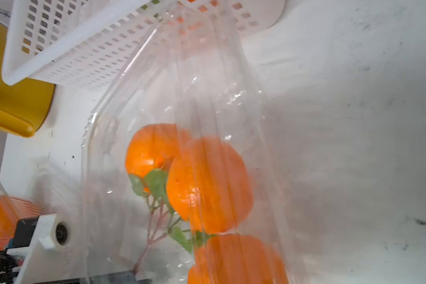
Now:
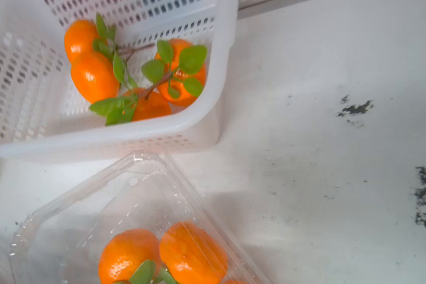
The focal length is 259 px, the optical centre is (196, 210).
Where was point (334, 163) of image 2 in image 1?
out of view
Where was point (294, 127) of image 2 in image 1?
out of view
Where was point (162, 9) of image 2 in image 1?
out of view
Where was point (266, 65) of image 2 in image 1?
out of view
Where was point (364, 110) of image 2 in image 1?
out of view
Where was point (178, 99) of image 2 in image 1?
out of view
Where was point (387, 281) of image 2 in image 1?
out of view
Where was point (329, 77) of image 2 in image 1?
out of view
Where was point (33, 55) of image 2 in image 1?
out of view
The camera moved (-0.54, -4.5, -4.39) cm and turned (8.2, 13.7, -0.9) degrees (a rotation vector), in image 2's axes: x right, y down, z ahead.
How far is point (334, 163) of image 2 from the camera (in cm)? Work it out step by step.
In image 1: out of view, so can't triangulate
Depth by eye ~ 23.8 cm
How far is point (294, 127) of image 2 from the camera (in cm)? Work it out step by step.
In image 1: out of view, so can't triangulate
Depth by eye ~ 26.2 cm
